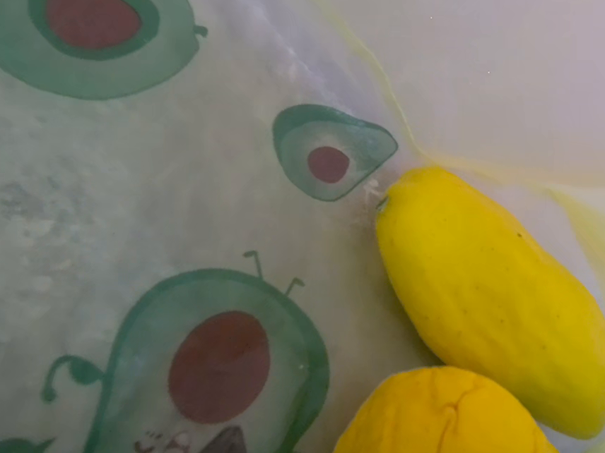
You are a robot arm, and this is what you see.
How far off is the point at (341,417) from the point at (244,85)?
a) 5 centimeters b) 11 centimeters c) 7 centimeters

b

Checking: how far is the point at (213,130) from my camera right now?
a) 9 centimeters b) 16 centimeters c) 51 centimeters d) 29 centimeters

b

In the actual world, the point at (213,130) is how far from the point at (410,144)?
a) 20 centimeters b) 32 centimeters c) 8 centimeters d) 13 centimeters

c

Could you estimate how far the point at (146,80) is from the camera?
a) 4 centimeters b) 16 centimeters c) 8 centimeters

b

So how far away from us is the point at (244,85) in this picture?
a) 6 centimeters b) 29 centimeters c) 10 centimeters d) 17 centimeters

d

